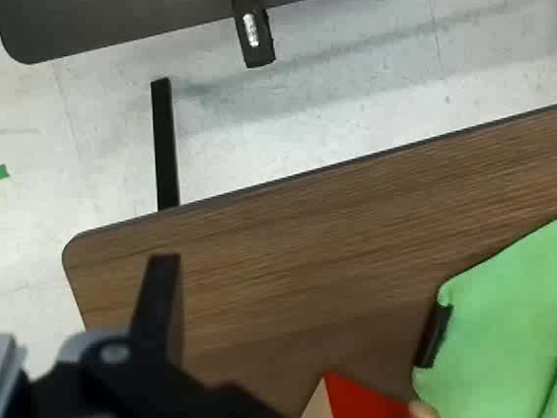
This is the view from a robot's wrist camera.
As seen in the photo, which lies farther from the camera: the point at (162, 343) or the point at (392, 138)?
My answer is the point at (392, 138).
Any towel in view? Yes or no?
yes
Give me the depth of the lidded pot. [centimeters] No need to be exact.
I can't find the lidded pot in this picture.
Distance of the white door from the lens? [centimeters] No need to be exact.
I don't see the white door anywhere in the frame.
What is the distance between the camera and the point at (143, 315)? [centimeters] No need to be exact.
I'd say 13 centimetres.
